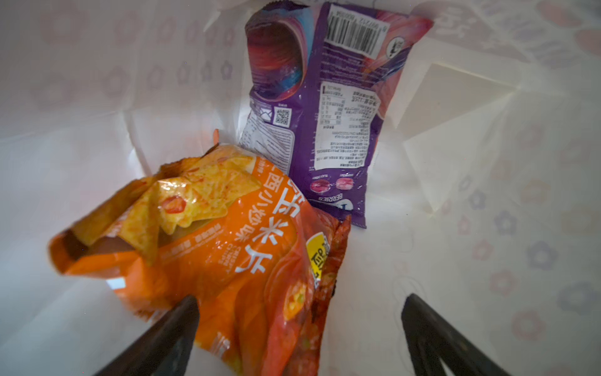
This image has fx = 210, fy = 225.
Along the camera's left-right direction, which way would the orange packet at x=227, y=248 have to move to get farther from the purple packet at x=324, y=107: right or left?
A) left B) right
A
Imagine showing someone this image flipped left-to-right; which object would they see farther left, the purple packet at x=324, y=107 or the orange packet at x=227, y=248?
A) the orange packet B) the purple packet
B
